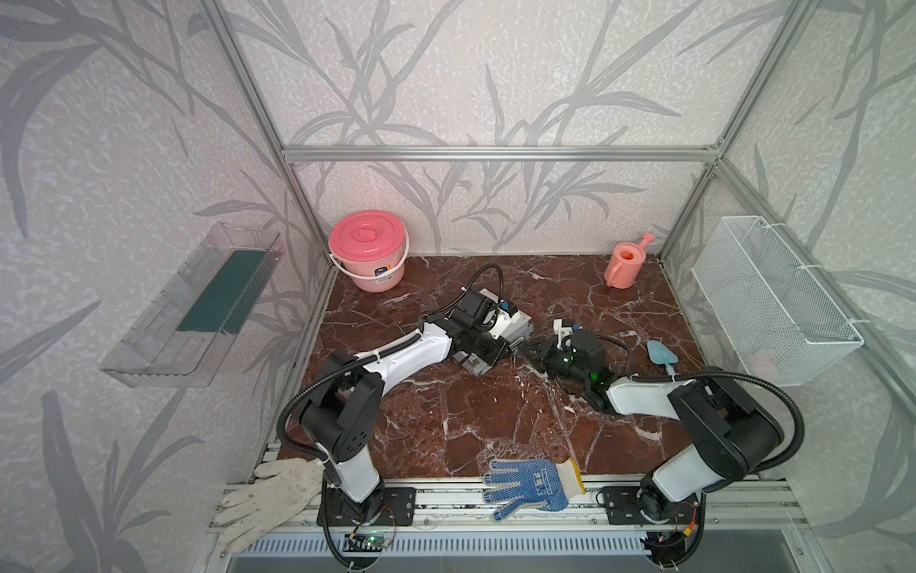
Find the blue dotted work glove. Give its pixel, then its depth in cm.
(540, 484), 77.6 cm
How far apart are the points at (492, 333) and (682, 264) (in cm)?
77.5
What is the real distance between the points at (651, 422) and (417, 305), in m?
0.723
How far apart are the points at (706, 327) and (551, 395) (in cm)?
54.3
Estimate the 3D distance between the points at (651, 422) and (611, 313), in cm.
32.9
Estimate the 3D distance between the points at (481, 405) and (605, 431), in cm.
31.0
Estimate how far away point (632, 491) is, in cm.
76.8
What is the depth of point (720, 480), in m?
0.493
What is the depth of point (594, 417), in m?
0.878
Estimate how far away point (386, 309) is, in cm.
109.1
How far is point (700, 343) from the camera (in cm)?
106.9
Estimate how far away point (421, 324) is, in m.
0.620
